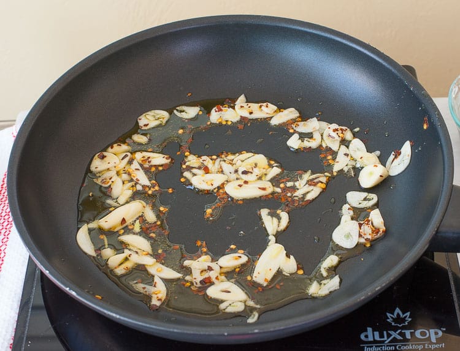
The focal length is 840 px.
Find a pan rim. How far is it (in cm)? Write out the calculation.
Position in the image: (237, 330)
Edges: (10, 204), (449, 183)
Size in the image = √((449 − 10)² + (204 − 183)²) = 440 px
True size ≈ 24.7 cm
Depth = focal length × true size ÷ size in the image = 840 × 24.7 ÷ 440 = 47.2 cm
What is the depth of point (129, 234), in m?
0.542
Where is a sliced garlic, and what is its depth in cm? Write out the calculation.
Position in the image: (248, 188)
Edges: (225, 189), (272, 188)
Size in the image = √((272 − 225)² + (189 − 188)²) = 47 px
True size ≈ 3.2 cm
Depth = focal length × true size ÷ size in the image = 840 × 3.2 ÷ 47 = 57.2 cm
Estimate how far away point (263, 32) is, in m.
0.632
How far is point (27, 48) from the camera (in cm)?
72.1
